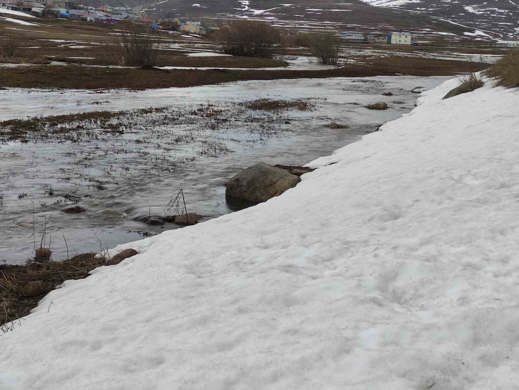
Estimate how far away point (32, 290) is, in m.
5.629
